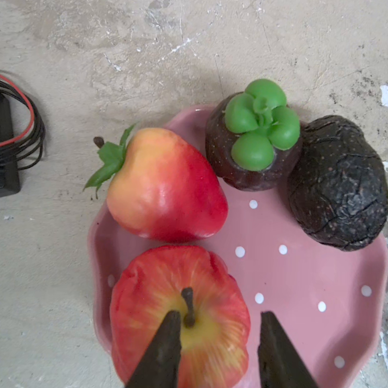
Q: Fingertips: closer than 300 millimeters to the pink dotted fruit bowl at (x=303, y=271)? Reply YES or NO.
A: YES.
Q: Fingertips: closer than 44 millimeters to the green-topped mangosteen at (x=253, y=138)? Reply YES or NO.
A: NO.
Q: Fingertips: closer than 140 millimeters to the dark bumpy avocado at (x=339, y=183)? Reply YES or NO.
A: YES.
